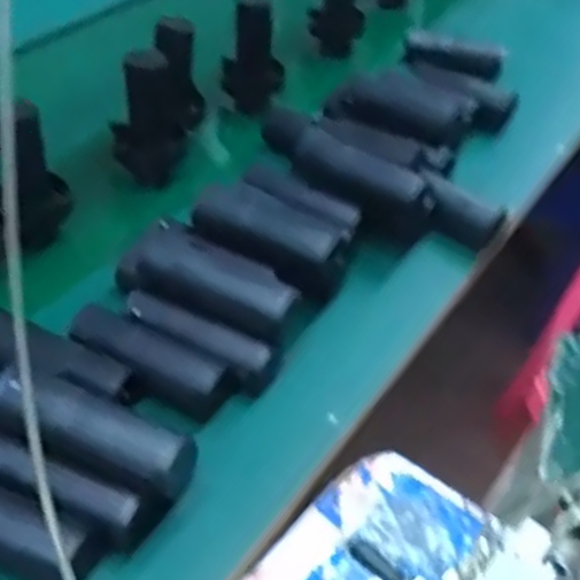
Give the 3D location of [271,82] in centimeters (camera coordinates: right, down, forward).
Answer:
(-3.0, -31.7, 132.6)

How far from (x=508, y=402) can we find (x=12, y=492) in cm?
129.2

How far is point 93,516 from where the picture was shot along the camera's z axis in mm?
638

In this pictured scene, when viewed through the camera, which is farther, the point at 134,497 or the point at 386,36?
the point at 386,36

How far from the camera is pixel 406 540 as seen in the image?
737mm

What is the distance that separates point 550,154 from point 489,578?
2.999ft

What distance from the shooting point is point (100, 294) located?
0.938 m

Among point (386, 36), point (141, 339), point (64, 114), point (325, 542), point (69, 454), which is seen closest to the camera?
point (69, 454)

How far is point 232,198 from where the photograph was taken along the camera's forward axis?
0.925 metres

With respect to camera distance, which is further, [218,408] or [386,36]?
[386,36]

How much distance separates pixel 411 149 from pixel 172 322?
1.319ft

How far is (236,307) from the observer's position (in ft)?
2.899

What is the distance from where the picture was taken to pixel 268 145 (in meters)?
1.211

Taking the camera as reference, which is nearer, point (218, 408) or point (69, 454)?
point (69, 454)

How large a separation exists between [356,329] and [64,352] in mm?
321

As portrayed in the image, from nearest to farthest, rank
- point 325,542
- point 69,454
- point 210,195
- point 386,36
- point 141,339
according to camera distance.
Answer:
point 69,454
point 325,542
point 141,339
point 210,195
point 386,36

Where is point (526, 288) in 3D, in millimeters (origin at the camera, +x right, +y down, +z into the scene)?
(538, 1, 1987)

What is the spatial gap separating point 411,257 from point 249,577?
48.8 cm

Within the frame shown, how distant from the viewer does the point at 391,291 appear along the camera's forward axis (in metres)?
0.995

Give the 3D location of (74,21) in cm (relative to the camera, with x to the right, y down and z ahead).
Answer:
(-39.5, -48.8, 155.4)

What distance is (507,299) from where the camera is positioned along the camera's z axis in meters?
2.011

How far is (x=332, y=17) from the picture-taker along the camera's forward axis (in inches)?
59.88

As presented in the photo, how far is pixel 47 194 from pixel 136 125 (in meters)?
0.225
